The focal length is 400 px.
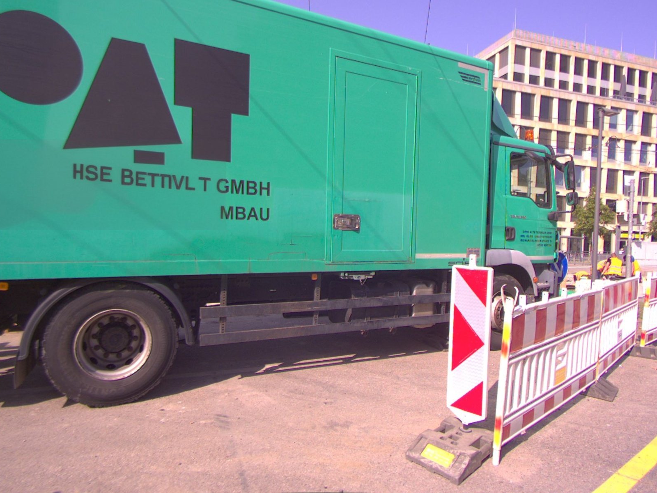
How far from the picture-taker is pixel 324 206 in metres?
4.15

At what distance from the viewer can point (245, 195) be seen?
3791mm

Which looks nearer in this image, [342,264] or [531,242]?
[342,264]

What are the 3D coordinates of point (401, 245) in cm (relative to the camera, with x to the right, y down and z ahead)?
(83, 0, 461)

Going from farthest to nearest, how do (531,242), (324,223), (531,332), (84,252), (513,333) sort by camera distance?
(531,242), (324,223), (84,252), (531,332), (513,333)

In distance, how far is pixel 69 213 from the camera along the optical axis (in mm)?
3155

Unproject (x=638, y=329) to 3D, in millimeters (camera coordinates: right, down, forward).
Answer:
(4351, 1117, 5701)

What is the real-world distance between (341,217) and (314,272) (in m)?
0.62

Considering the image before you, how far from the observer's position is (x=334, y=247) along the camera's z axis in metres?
4.21

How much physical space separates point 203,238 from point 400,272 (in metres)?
2.21

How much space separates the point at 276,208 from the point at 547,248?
171 inches

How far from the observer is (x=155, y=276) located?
3464 millimetres

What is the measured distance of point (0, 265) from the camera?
3.00 m

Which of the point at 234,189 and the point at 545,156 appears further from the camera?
the point at 545,156

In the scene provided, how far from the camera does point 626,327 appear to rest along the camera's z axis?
5.47 m

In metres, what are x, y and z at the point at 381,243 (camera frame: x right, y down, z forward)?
(0.59, -0.03, 4.47)

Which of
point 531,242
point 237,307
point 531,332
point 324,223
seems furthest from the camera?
point 531,242

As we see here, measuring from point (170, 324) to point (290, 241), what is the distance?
1325 millimetres

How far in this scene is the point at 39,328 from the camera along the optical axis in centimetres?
330

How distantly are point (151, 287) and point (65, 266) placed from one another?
2.15 feet

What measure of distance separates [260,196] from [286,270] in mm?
740

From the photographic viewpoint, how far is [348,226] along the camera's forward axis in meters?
4.31

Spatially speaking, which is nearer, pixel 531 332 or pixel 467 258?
pixel 531 332
